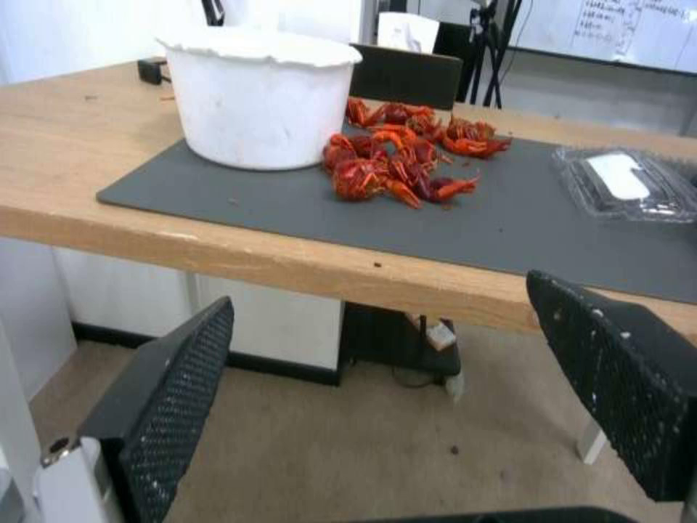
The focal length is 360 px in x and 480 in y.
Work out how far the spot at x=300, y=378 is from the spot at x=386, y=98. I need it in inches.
30.4 inches
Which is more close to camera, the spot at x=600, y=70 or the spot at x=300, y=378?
The spot at x=300, y=378
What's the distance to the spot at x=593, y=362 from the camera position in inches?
3.5 inches
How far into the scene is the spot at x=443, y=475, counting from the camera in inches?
40.6 inches
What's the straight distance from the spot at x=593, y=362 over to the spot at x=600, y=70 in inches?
129.9 inches
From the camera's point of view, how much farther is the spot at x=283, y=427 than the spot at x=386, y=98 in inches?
14.0 inches
